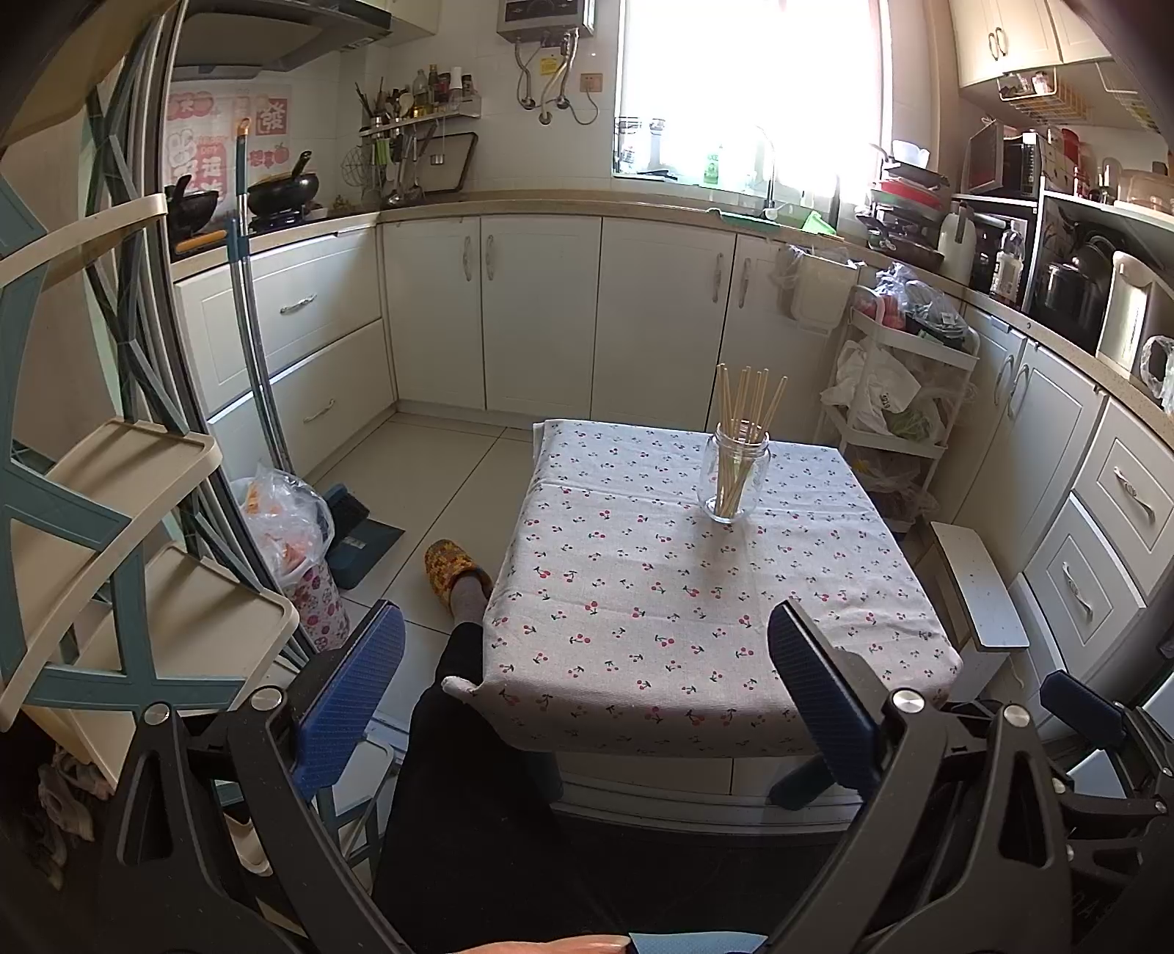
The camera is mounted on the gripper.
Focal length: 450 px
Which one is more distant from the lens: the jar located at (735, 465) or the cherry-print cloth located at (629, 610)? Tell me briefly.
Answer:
The jar, by depth.
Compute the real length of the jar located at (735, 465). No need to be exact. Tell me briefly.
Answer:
Looks like 0.13 m.
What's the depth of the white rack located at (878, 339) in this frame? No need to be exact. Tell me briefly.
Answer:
About 0.88 m.
